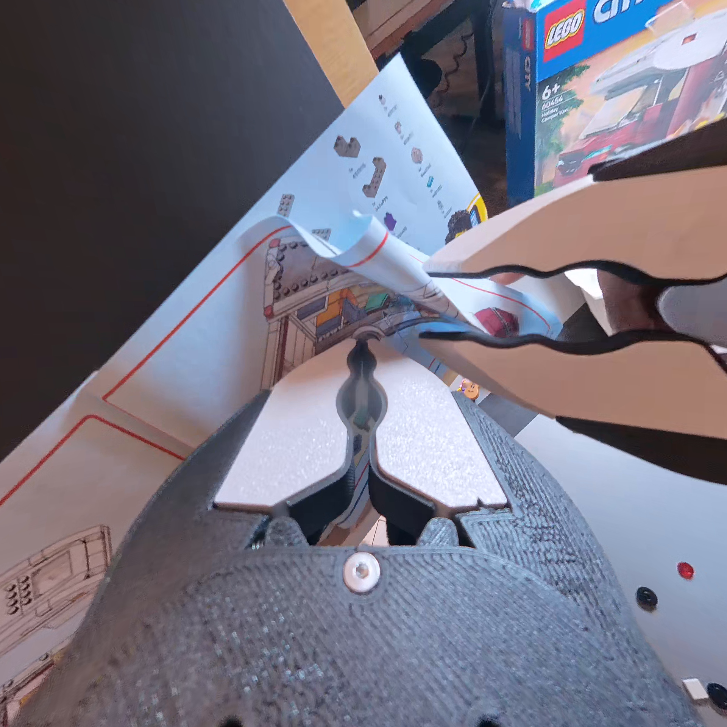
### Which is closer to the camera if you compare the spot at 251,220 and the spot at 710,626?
The spot at 251,220.

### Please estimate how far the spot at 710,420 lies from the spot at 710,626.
23.2 cm.

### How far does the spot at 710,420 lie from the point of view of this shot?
8.4 cm.

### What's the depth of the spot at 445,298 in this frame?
11.3 cm.

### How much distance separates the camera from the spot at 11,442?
9.2 cm.

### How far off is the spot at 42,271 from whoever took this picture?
8.7 cm.

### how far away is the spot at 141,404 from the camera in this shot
10.0 cm.

